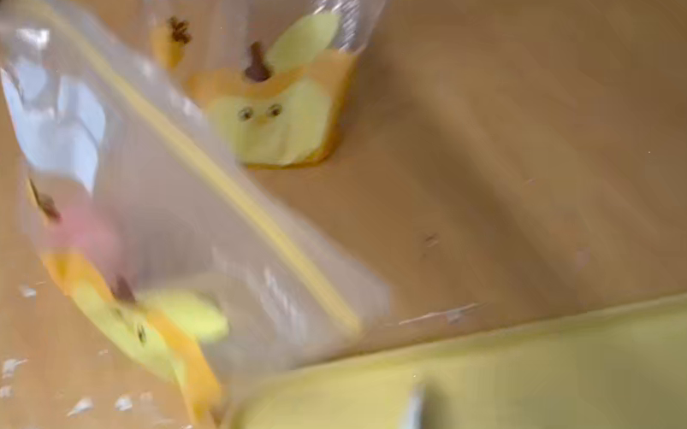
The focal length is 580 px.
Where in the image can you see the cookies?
(82,230)

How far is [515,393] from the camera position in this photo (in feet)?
1.052

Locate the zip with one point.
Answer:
(202, 167)

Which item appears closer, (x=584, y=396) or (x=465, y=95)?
(x=584, y=396)

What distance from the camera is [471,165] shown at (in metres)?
0.399

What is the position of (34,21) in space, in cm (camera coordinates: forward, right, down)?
(17.6, -10.4, -6.1)

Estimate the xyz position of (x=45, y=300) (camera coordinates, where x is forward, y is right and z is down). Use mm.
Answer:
(343, -195, 53)

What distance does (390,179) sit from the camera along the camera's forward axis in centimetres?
39.2

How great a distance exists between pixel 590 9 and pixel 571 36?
0.097 ft

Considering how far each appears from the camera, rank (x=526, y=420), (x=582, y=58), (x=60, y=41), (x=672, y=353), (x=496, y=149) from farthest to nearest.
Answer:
1. (x=582, y=58)
2. (x=496, y=149)
3. (x=672, y=353)
4. (x=526, y=420)
5. (x=60, y=41)

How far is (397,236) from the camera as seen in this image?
37.1 centimetres

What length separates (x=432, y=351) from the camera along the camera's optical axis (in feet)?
1.074

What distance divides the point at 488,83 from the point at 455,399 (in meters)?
0.213

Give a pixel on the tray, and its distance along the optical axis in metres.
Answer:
[616,423], 0.315 metres

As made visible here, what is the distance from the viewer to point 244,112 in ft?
1.246

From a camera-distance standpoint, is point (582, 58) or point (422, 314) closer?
point (422, 314)

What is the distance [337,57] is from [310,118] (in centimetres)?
3.9

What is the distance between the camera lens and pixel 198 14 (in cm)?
34.7

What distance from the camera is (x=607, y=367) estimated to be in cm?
33.0

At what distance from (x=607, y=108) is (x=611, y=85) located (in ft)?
0.065
